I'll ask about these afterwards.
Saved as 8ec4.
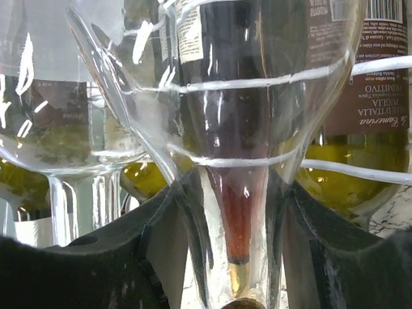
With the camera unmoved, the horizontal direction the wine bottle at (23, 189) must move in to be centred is right.
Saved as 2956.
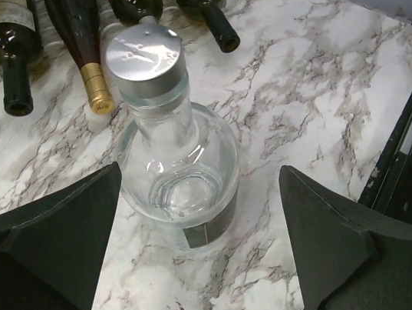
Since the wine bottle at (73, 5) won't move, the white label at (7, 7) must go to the right in the image to meet it.
